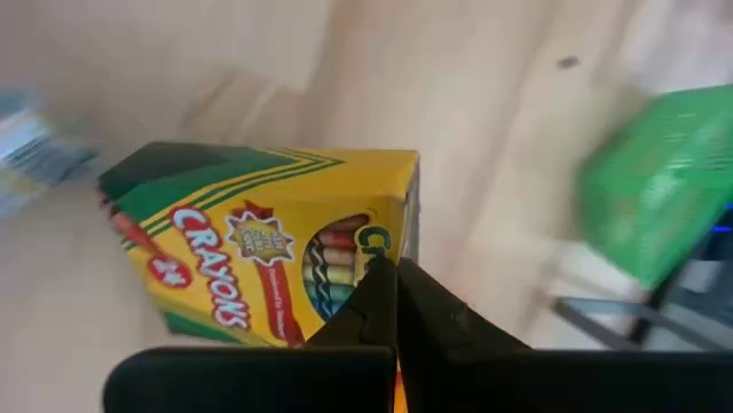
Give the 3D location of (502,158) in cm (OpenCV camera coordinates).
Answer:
(9.1, -3.3, 24.6)

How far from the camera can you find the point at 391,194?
0.313 ft

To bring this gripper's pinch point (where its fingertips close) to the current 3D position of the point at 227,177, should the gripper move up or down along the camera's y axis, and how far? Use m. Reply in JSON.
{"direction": "up", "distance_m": 0.028}

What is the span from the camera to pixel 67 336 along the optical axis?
14.7 cm

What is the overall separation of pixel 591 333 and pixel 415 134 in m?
0.253

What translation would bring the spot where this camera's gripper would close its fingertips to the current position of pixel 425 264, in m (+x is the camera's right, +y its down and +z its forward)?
(0.029, 0.017, 0.131)

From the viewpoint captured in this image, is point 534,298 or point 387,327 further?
point 534,298

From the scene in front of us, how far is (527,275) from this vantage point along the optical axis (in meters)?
0.310

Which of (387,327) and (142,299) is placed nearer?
(387,327)

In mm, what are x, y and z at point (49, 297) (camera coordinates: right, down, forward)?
(-120, 34, 140)

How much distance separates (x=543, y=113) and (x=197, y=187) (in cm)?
23.1

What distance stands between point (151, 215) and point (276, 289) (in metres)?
0.045

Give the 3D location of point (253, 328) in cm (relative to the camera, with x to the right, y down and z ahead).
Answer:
(-4.1, 4.4, 13.6)

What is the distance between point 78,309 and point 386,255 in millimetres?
130

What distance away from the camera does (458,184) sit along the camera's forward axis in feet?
0.763

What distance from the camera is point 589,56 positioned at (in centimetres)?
25.7

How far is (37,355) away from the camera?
0.144 meters

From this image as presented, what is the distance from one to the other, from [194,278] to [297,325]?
0.127 feet

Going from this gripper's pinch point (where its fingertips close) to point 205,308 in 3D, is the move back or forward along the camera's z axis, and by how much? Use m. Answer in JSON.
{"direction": "forward", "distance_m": 0.026}

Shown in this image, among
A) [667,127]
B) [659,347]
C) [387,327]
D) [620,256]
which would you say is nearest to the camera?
[387,327]

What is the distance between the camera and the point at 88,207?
13.7 centimetres

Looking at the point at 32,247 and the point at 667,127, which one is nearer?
the point at 32,247

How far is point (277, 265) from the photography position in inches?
4.56

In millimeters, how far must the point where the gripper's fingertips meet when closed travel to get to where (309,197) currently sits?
34

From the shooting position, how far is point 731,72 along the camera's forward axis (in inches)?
15.12

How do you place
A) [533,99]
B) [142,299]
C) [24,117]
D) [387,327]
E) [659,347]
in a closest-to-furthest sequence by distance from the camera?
[387,327]
[24,117]
[142,299]
[533,99]
[659,347]

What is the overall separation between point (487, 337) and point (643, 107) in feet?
1.159
